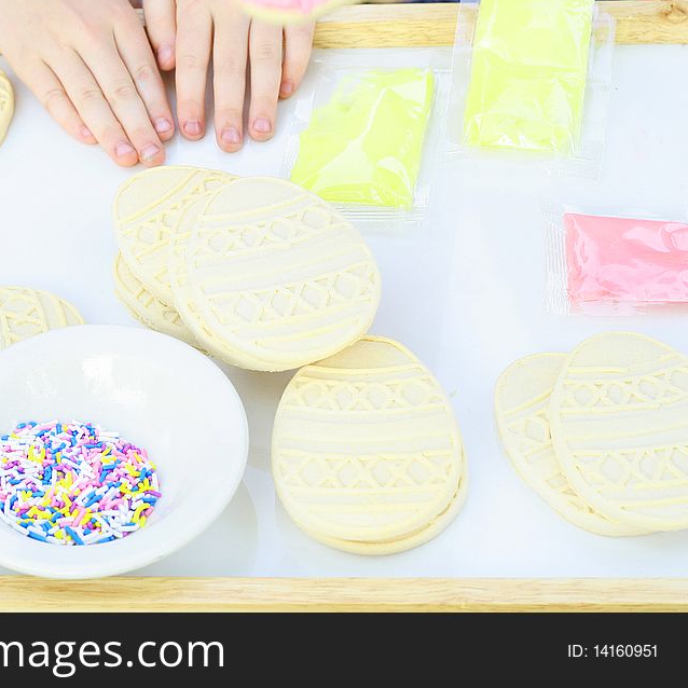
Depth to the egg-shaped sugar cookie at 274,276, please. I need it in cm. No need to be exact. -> 72 cm
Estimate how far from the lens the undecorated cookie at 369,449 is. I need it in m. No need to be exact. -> 0.68 m
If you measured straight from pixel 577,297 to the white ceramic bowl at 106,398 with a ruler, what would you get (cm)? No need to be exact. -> 23 cm
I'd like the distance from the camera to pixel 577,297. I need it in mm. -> 762 mm
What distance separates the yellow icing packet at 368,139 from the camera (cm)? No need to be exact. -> 81 cm
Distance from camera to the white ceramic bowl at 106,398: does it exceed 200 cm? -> No
